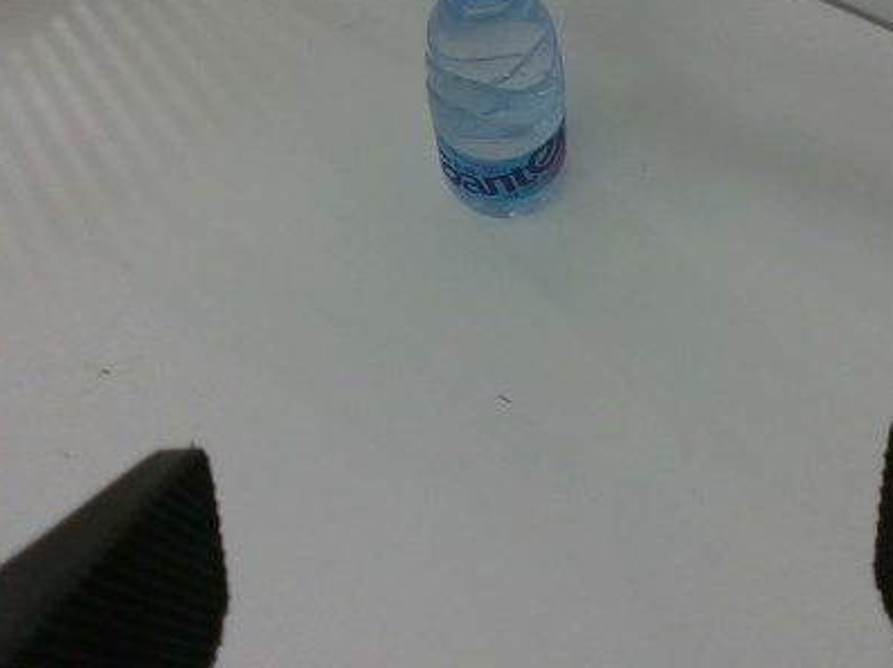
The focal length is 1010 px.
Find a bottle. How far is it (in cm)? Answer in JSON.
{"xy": [495, 59], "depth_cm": 44.2}
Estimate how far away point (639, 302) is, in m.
0.500
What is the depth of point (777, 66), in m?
0.568
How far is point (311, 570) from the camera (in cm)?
44.2
